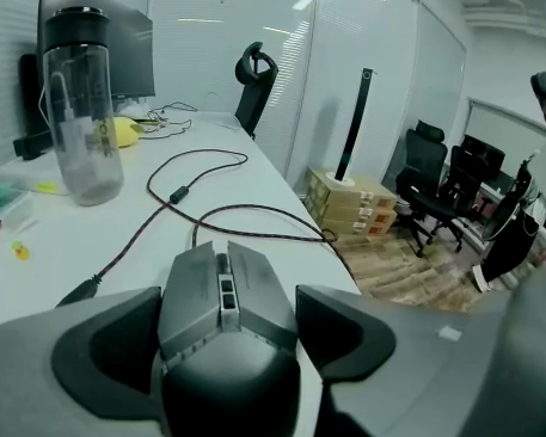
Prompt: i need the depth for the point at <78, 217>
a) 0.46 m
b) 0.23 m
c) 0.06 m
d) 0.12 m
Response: d

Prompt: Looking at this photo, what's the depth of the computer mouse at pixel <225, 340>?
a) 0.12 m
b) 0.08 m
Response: b

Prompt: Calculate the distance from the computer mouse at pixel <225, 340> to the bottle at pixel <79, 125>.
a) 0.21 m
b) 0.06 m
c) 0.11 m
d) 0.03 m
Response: a

